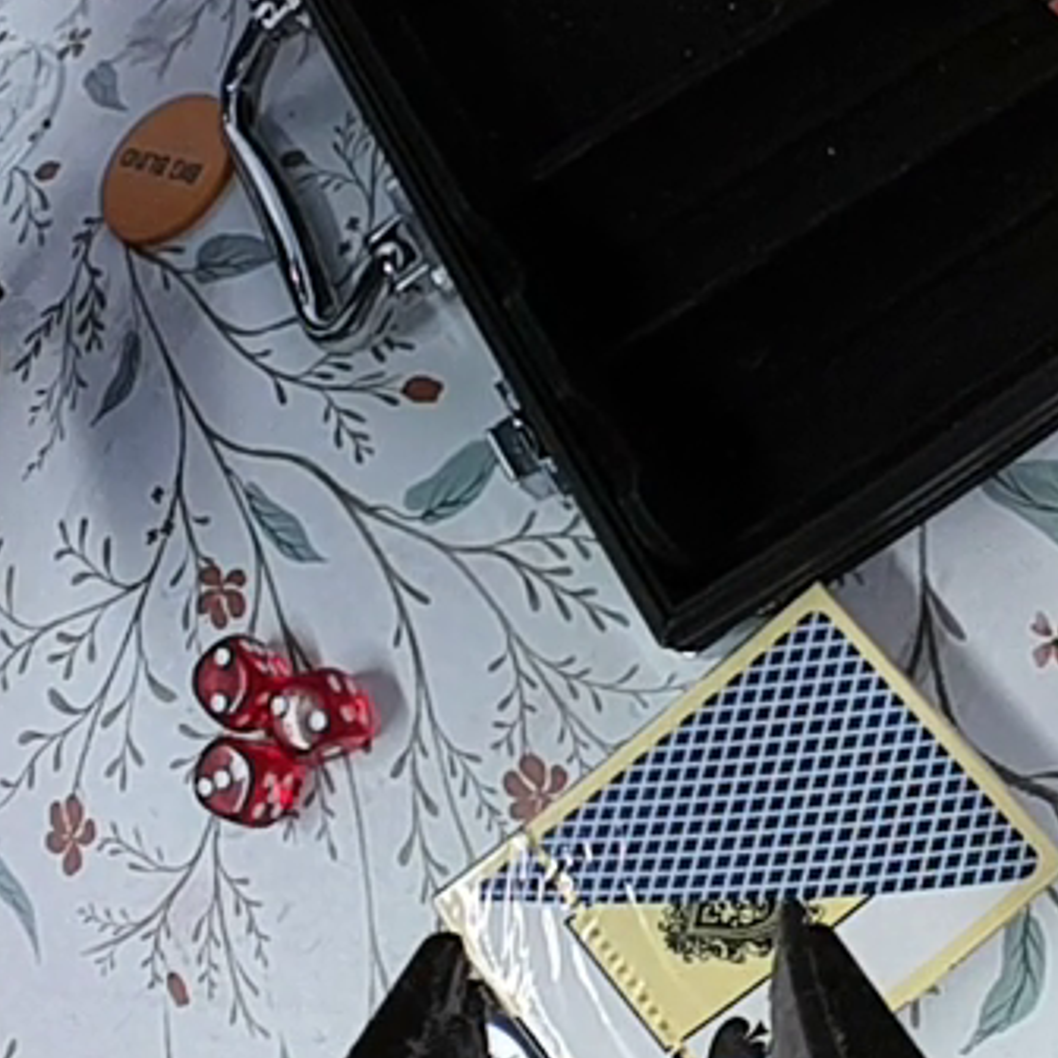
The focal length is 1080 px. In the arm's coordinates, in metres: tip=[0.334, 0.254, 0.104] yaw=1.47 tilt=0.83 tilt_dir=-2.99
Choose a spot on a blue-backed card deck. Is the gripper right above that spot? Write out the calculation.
Blue-backed card deck: pixel (807, 779)
Spot straight below the gripper: (750, 901)
Offset right in the image ≈ 0.010 m
Offset up in the image ≈ 0.020 m
Image right, in the arm's axes = (cos(yaw), sin(yaw)) = (cos(1.47), sin(1.47)) = (0.101, 0.995)
Image up, in the arm's axes = (-sin(yaw), cos(yaw)) = (-0.995, 0.101)
Move = offset right · image right + offset up · image up = 0.010 · (0.101, 0.995) + 0.020 · (-0.995, 0.101) = (-0.019, 0.012) m
Goal = tip + move = (0.334, 0.254) + (-0.019, 0.012) = (0.315, 0.266) m
Length of the move = √((-0.019)² + 0.012²) = 0.022 m
Lined up (within 0.02 m)? 0.022 ≥ 0.02, so no
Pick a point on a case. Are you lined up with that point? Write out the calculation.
Case: pixel (801, 218)
Spot straight below the gripper: (750, 901)
Offset right in the image ≈ 0.017 m
Offset up in the image ≈ 0.118 m
Image right, in the arm's axes = (cos(yaw), sin(yaw)) = (cos(1.47), sin(1.47)) = (0.101, 0.995)
Image up, in the arm's axes = (-sin(yaw), cos(yaw)) = (-0.995, 0.101)
Move = offset right · image right + offset up · image up = 0.017 · (0.101, 0.995) + 0.118 · (-0.995, 0.101) = (-0.116, 0.029) m
Goal = tip + move = (0.334, 0.254) + (-0.116, 0.029) = (0.218, 0.283) m
Length of the move = √((-0.116)² + 0.029²) = 0.120 m
Lined up (within 0.02 m)? 0.120 ≥ 0.02, so no
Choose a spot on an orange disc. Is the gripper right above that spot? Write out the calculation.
Orange disc: pixel (171, 165)
Spot straight below the gripper: (750, 901)
Offset right in the image ≈ -0.153 m
Offset up in the image ≈ 0.185 m
Image right, in the arm's axes = (cos(yaw), sin(yaw)) = (cos(1.47), sin(1.47)) = (0.101, 0.995)
Image up, in the arm's axes = (-sin(yaw), cos(yaw)) = (-0.995, 0.101)
Move = offset right · image right + offset up · image up = -0.153 · (0.101, 0.995) + 0.185 · (-0.995, 0.101) = (-0.200, -0.134) m
Goal = tip + move = (0.334, 0.254) + (-0.200, -0.134) = (0.134, 0.120) m
Length of the move = √((-0.200)² + (-0.134)²) = 0.241 m
Lined up (within 0.02 m)? 0.241 ≥ 0.02, so no
